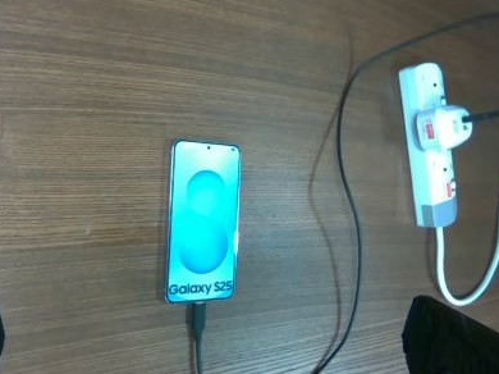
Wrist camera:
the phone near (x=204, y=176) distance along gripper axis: 27.1cm
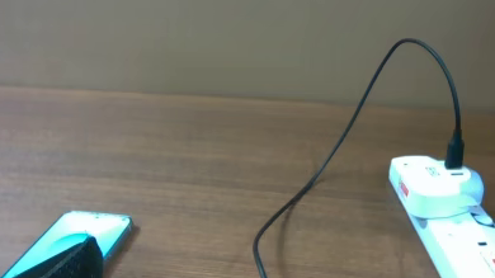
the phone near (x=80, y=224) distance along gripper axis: 21.8cm
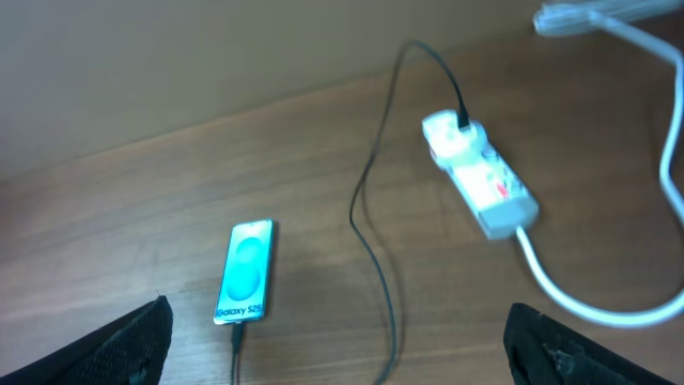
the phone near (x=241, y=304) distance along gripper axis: 26.8cm
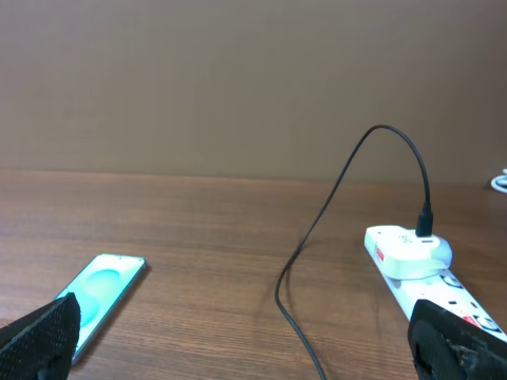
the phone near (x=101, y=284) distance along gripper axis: 22.4cm
